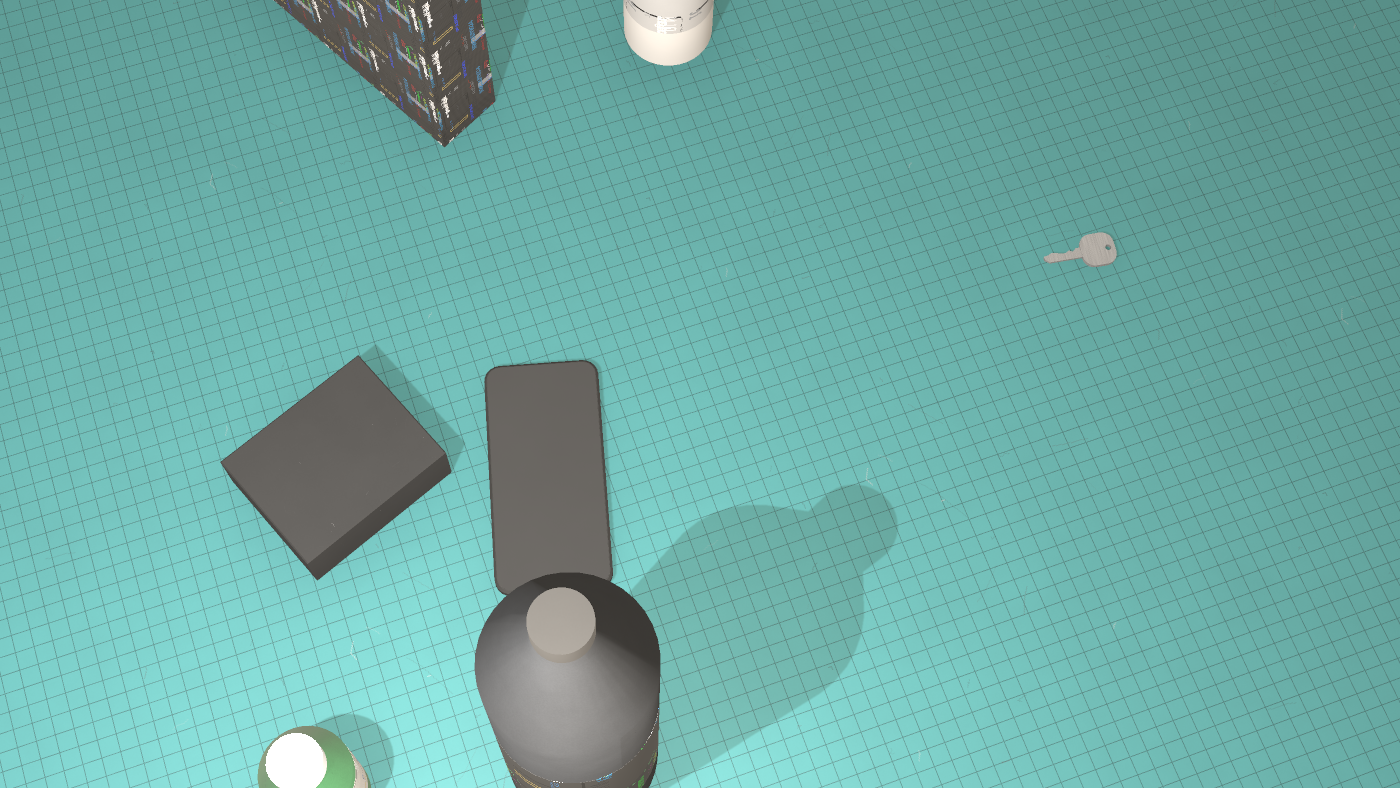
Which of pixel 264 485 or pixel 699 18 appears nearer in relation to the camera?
pixel 264 485

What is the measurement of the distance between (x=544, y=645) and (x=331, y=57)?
0.59 meters

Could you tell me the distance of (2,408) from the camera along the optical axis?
3.883ft

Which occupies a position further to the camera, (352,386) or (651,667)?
(352,386)

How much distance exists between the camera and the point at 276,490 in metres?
1.13

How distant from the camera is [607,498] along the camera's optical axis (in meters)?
1.17

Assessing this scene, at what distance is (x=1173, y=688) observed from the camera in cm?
113.9

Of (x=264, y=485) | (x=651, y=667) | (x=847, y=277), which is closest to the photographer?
(x=651, y=667)

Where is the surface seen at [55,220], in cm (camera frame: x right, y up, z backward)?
(-41.7, 11.2, -123.1)

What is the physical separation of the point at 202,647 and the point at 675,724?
28.5 cm

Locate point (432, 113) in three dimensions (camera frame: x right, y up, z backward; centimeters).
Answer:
(-17.2, 18.0, -122.1)

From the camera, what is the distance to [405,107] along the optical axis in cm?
125.4

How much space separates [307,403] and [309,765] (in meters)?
0.24

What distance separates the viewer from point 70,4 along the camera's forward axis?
4.228 feet

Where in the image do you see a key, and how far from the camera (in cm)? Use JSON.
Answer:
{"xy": [1089, 251], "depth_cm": 123.9}

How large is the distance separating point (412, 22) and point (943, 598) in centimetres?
46.9

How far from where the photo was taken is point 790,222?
124.4 centimetres

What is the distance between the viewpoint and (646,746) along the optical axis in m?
0.98

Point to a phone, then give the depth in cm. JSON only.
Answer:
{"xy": [546, 472], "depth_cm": 116.9}
